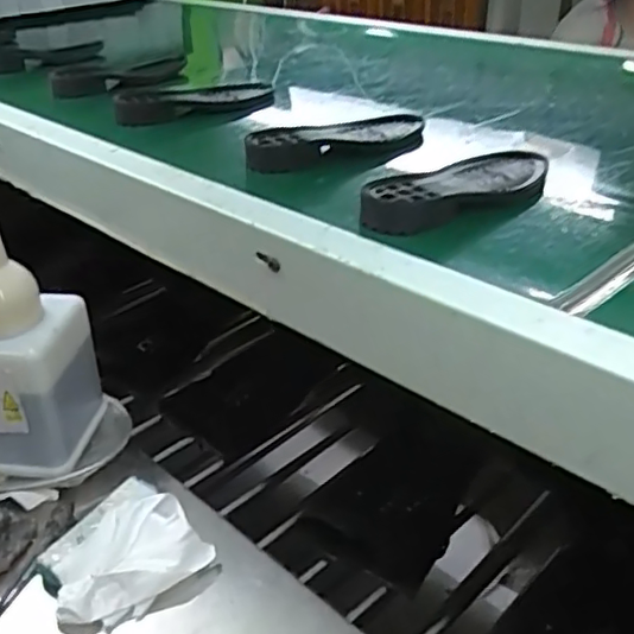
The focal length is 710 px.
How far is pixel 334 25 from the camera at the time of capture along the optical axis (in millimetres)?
1455

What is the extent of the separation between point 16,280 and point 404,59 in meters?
0.729

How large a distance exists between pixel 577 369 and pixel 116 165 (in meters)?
0.470

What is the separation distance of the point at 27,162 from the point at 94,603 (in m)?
0.495

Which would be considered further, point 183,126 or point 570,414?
point 183,126

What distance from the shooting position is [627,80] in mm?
936

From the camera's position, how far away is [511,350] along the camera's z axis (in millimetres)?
441

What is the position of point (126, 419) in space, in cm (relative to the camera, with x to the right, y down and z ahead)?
(-23.1, 12.4, 85.7)

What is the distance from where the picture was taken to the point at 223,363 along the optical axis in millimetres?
918

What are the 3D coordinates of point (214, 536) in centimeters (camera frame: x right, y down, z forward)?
(-10.7, 22.7, 73.9)

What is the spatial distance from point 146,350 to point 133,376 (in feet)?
0.141

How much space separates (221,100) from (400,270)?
53.8 centimetres

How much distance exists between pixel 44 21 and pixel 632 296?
5.201 feet

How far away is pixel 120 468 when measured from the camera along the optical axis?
0.811 metres

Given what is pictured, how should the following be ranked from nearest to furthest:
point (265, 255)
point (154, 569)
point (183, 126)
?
point (265, 255) < point (154, 569) < point (183, 126)

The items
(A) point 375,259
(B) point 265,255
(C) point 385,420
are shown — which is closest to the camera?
(A) point 375,259

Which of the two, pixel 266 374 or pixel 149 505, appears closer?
pixel 149 505

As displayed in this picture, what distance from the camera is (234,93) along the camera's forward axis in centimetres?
93.8

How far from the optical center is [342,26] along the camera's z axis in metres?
1.436

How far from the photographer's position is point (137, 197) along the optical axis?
0.657 metres

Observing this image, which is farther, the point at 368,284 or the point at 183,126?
the point at 183,126

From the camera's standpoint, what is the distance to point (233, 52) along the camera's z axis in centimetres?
175.9

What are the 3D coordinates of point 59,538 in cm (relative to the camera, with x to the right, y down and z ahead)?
(-25.2, 21.7, 69.1)
